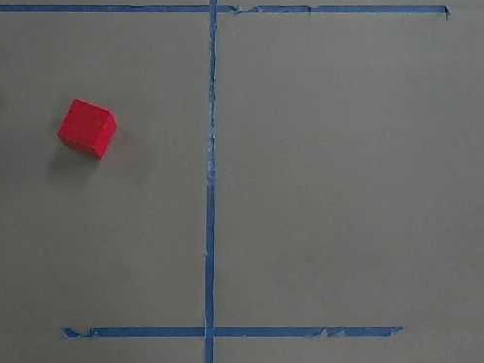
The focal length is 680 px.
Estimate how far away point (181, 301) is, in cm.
76.6
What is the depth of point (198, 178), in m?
0.820
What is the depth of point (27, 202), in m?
0.805
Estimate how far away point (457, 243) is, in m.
0.794
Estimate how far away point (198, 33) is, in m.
0.886
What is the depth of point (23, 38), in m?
0.884
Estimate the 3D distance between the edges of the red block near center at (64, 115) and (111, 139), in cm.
6.2
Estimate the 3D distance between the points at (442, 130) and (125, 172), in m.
0.391
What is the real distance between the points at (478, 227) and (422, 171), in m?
0.089
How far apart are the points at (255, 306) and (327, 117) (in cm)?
24.1
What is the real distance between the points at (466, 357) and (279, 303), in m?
0.212
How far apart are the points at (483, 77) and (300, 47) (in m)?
0.233
